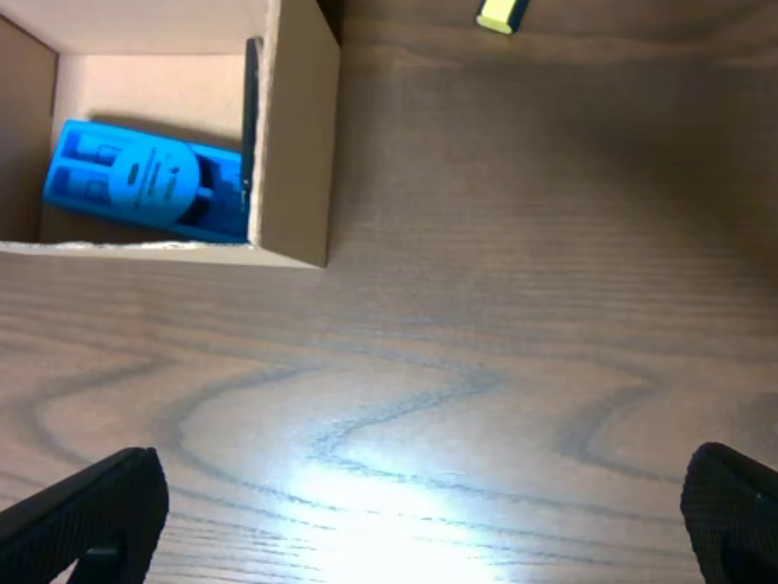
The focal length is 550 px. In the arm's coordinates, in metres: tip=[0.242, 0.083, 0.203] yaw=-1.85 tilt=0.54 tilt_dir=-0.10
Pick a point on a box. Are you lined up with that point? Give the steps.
Box: pixel (17, 58)
Going straight down, the gripper lands at: (462, 386)
Error right in the picture ~ -0.260 m
Error up in the picture ~ 0.189 m
Picture right, in the arm's axes = (cos(yaw), sin(yaw)) = (cos(-1.85), sin(-1.85)) = (-0.276, -0.961)
Picture up, in the arm's axes = (-sin(yaw), cos(yaw)) = (0.961, -0.276)
Move = error right * picture right + error up * picture up = -0.260 * (-0.276, -0.961) + 0.189 * (0.961, -0.276) = (0.253, 0.198) m
New position = tip + move = (0.242, 0.083) + (0.253, 0.198) = (0.495, 0.281) m
Distance to move = sqrt(0.253**2 + 0.198**2) = 0.321 m
Lined up (within 0.02 m)? 0.321 >= 0.02, so no
